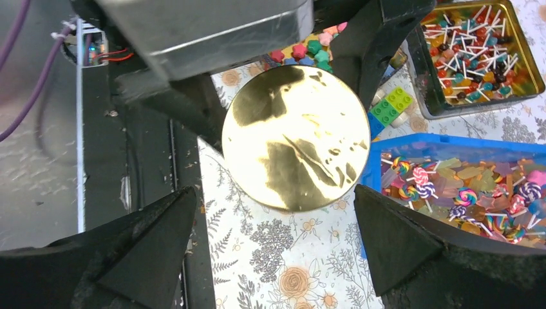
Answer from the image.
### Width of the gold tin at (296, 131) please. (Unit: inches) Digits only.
3.2

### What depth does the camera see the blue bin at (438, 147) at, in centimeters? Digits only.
33.8

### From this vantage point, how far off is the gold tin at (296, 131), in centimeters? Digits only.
15.2

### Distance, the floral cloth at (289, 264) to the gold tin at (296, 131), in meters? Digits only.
0.285

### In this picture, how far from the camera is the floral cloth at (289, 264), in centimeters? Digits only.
38.6

